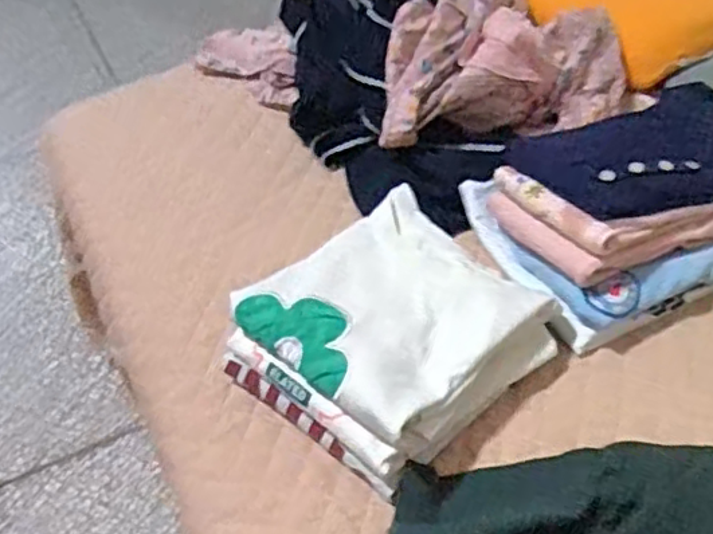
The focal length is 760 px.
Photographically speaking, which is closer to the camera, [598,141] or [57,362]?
[598,141]

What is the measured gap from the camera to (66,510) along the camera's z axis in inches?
42.94

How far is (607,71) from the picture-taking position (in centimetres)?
92.8

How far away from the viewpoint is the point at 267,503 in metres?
0.62

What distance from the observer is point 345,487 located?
0.60 m

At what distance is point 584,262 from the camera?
0.66m

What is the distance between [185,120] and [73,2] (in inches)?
70.26

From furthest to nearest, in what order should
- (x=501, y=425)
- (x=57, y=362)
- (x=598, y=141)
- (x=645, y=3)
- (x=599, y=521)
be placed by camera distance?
(x=57, y=362)
(x=645, y=3)
(x=598, y=141)
(x=501, y=425)
(x=599, y=521)

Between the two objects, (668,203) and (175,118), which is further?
(175,118)

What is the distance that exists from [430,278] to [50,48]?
1997 mm

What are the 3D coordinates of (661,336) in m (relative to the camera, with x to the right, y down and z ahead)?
(0.291, 0.066, 0.699)

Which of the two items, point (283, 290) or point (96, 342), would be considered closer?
point (283, 290)

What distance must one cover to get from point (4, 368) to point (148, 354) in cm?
65.3

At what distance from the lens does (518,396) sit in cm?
65.6

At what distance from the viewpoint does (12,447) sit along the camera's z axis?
1174 millimetres

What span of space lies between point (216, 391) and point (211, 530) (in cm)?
12.7

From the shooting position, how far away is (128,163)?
0.94m

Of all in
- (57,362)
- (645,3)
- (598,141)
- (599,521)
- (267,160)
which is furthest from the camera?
(57,362)

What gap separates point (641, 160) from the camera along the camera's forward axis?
70.9 centimetres

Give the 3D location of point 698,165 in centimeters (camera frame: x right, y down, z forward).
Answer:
(33.0, -9.7, 71.5)

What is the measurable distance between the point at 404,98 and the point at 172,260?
0.996 feet

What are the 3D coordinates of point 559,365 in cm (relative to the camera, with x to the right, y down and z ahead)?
(18.8, 9.1, 68.1)

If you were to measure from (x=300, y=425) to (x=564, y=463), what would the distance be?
0.728 feet
